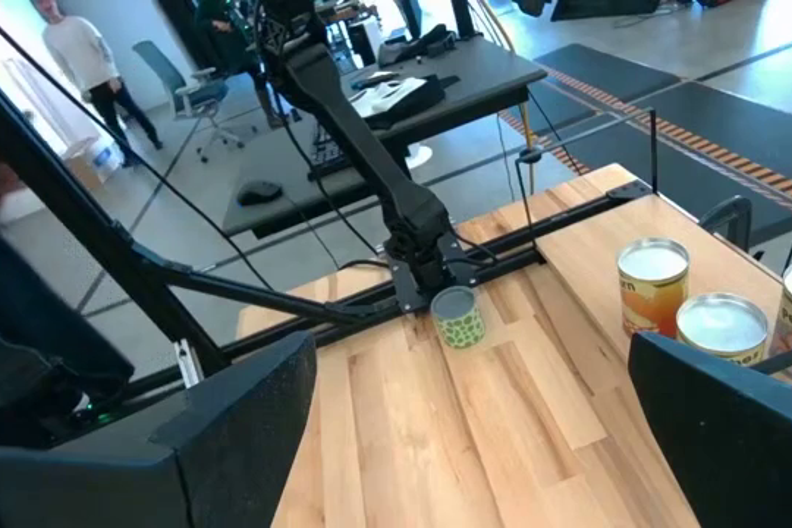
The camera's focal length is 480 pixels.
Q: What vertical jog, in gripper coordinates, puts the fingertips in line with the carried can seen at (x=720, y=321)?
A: 12.9 cm down
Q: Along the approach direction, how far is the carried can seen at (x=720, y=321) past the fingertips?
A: 26.5 cm
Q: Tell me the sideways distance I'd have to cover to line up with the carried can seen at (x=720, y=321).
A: 23.4 cm right
